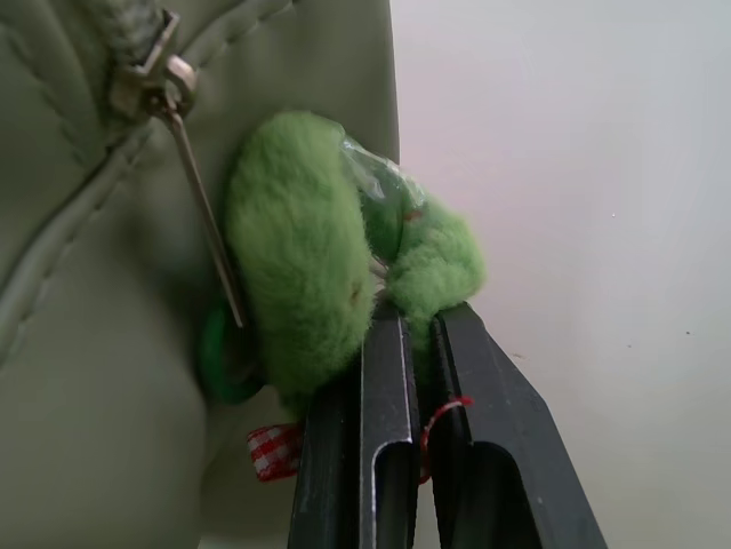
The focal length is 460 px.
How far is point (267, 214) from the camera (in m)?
0.064
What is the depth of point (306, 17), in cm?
7.2
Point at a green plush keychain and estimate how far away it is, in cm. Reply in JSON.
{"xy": [318, 206], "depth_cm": 6.5}
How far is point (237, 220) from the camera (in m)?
0.066
